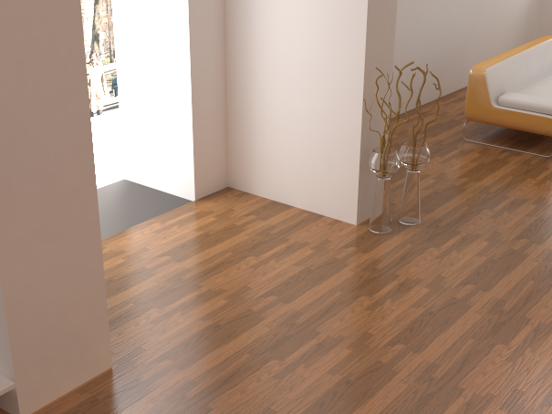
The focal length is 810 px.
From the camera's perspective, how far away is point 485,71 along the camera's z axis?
677 centimetres

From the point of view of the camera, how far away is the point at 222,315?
424cm

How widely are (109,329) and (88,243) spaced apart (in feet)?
1.52

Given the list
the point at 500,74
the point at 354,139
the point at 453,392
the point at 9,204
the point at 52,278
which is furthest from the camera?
the point at 500,74

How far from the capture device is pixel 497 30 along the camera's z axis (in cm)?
918

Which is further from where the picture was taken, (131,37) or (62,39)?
(131,37)

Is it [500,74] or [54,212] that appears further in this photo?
[500,74]

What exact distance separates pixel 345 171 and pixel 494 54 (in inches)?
189

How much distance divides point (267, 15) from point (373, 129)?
1.01 m

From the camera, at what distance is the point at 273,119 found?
550cm

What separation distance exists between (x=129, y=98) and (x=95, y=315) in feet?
8.30

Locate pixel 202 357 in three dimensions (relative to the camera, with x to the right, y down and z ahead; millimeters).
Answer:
(-351, 720, 3867)

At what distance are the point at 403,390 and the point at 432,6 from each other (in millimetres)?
5087

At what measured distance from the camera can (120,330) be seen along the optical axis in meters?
4.10

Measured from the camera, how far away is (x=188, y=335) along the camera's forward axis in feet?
13.3

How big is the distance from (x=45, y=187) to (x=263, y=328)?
4.60ft

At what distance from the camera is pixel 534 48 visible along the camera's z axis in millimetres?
7628

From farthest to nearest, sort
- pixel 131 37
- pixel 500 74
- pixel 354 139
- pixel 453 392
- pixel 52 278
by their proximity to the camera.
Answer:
pixel 500 74 → pixel 131 37 → pixel 354 139 → pixel 453 392 → pixel 52 278

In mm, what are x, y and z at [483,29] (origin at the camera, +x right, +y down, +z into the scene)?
(2283, -1957, 8855)

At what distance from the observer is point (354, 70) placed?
4.98m

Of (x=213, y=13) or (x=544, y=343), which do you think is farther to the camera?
(x=213, y=13)

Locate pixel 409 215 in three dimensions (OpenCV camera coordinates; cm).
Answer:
(88, 6, 531)

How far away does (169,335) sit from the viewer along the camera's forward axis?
4057 millimetres
